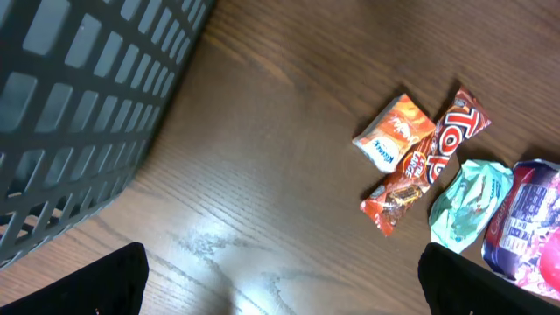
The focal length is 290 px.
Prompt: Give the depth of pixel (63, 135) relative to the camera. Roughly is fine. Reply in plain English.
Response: About 16 centimetres.

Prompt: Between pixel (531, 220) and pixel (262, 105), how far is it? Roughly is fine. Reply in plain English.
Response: Estimated: 30 centimetres.

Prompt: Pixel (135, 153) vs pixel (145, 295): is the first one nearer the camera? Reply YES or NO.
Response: YES

